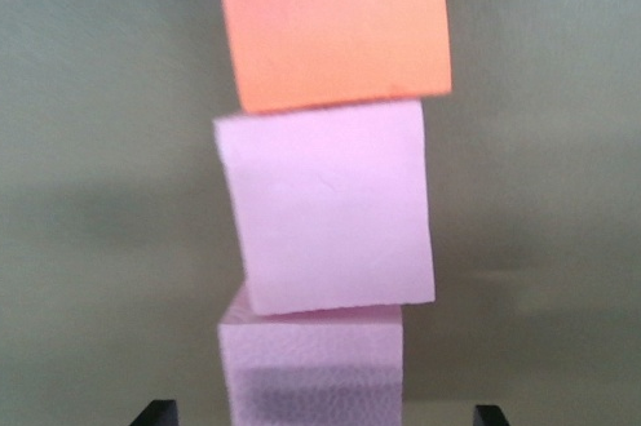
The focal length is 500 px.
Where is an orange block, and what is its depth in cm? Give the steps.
Location: (335, 9)
Edges: (225, 20), (445, 5)
Size in the image = sqrt((445 - 225)**2 + (20 - 5)**2) = 221 px
Actual size ~ 5.7 cm
Depth = focal length * actual size / size in the image = 500 * 5.7 / 221 = 12.9 cm
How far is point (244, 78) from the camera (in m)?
0.135
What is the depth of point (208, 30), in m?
0.189
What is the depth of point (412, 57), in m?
0.131
